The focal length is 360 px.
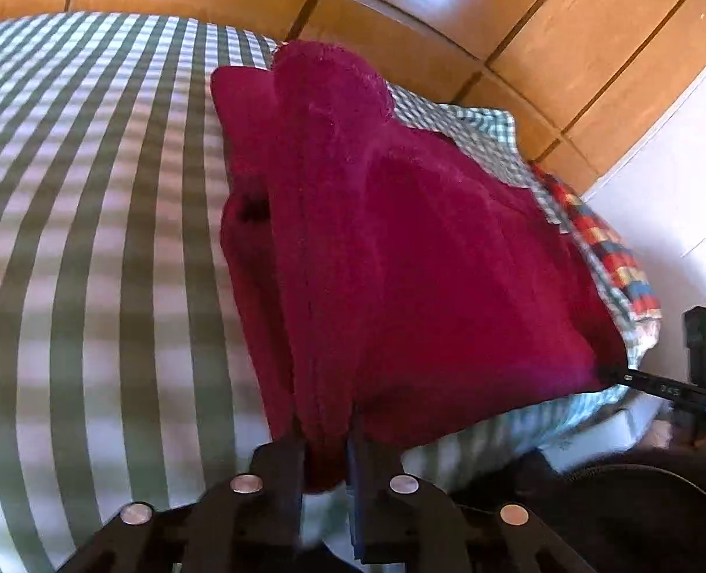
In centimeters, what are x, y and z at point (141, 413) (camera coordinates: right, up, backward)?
(-7.5, -4.4, -10.6)

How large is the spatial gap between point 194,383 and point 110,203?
0.11 metres

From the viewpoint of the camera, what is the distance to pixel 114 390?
104mm

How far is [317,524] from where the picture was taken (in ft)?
0.39

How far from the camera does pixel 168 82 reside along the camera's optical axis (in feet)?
0.83

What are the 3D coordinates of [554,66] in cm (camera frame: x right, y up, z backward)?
(49.6, 54.9, -64.4)

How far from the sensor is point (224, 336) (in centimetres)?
14.1

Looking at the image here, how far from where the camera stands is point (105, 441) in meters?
0.09

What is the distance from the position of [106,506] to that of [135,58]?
0.39 m

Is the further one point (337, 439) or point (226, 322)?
point (226, 322)

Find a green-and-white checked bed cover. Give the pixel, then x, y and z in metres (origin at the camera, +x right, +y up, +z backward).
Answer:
(35,261), at (-0.139, 0.016, -0.111)

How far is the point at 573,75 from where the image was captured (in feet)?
2.20

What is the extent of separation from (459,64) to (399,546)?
2.610 feet

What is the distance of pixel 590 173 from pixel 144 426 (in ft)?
4.63

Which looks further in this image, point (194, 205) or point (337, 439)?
point (194, 205)

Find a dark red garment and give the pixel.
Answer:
(414,265)

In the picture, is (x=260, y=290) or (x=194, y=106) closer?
(x=260, y=290)

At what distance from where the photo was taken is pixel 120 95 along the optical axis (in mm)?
212

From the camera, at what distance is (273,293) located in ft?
0.51
